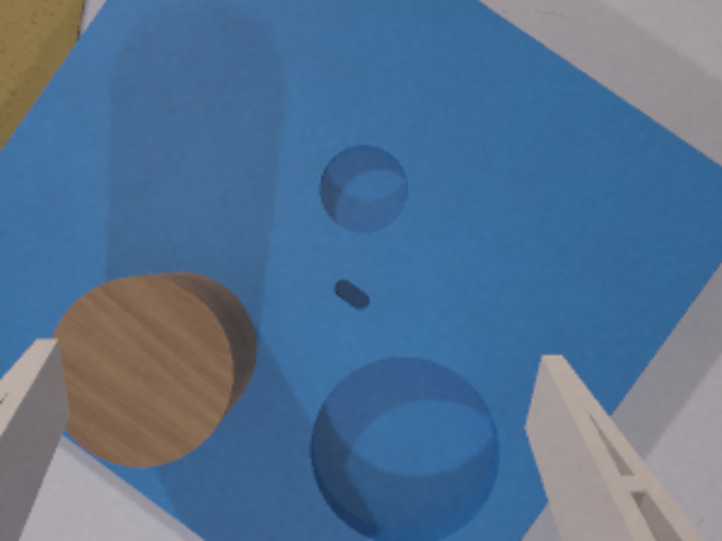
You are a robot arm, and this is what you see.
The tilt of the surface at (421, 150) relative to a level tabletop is 0°.
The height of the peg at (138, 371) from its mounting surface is 37 mm.
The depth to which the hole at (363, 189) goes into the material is 5 mm.
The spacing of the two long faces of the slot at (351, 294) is 5 mm.
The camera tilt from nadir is 2°.
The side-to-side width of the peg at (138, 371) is 43 mm.
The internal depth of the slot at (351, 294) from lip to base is 9 mm.
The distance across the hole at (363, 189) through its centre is 24 mm.
